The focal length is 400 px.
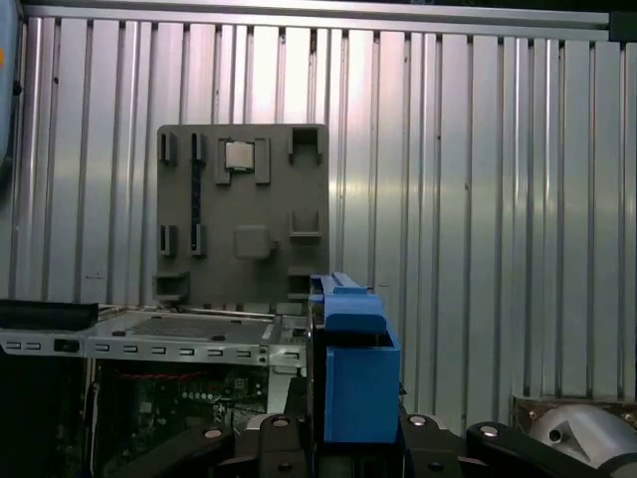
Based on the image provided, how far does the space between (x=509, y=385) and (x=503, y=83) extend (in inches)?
15.11

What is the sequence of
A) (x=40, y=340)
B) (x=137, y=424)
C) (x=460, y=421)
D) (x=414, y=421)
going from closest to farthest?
(x=414, y=421), (x=40, y=340), (x=137, y=424), (x=460, y=421)

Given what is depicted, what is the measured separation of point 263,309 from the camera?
0.48 meters

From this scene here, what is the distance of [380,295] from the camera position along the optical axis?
1.563ft

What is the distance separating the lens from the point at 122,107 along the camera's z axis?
0.49 meters

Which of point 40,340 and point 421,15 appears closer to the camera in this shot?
point 40,340

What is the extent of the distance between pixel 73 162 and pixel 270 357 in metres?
0.37

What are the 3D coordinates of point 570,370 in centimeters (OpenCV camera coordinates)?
(32.0, 16.0, 49.0)

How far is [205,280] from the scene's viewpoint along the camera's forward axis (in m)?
0.47

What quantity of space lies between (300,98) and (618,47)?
419 millimetres

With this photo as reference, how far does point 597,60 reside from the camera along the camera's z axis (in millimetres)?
506

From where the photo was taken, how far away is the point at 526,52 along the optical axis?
0.50m

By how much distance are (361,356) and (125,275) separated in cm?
44.4

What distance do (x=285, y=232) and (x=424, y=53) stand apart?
291 mm

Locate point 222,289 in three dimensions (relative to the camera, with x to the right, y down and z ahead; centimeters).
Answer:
(-11.3, 5.5, 47.6)

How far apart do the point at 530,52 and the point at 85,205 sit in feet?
1.97

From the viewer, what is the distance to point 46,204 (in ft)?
1.58

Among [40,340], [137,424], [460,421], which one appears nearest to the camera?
[40,340]

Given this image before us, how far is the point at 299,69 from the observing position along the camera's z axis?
496 mm

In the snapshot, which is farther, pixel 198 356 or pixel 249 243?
pixel 249 243

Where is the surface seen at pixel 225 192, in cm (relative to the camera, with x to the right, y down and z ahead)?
(-11.0, -6.1, 47.8)

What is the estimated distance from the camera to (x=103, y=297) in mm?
479
